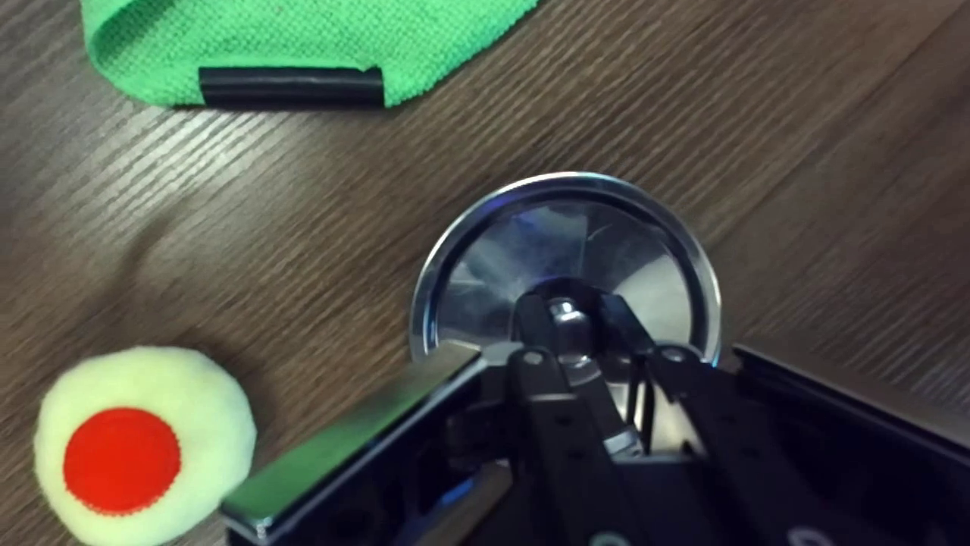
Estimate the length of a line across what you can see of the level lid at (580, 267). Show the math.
Real size ≈ 9.5 cm
Edge pixels: (424, 265), (713, 269)
Size in pixels = √((713 − 424)² + (269 − 265)²) = 289 px
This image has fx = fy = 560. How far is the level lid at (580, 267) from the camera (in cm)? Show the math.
Distance = focal length × real size / size in pixels = 560 × 9.5 / 289 = 18.4 cm
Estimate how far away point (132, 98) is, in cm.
15.8
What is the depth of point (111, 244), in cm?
16.4
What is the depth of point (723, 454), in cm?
8.6
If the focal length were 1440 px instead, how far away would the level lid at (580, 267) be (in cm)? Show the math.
Distance = focal length × real size / size in pixels = 1440 × 9.5 / 289 = 47.3 cm
